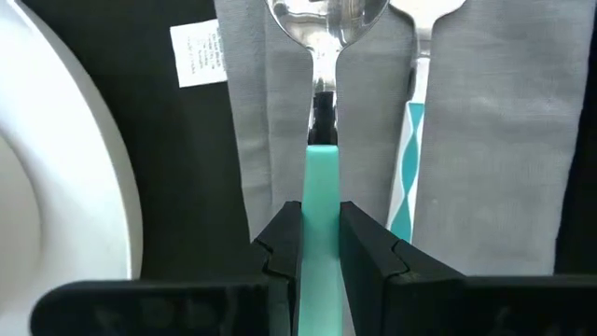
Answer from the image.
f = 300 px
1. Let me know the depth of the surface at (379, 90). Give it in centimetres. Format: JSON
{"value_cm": 12.1}
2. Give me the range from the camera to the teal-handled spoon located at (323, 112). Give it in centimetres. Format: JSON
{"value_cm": 9.9}
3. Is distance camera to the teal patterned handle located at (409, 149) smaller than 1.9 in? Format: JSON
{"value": false}
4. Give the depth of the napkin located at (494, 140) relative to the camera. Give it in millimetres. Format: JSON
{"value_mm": 117}
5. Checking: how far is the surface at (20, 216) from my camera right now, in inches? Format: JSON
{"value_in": 6.3}
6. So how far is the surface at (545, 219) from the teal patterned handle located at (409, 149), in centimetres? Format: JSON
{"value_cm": 5.6}
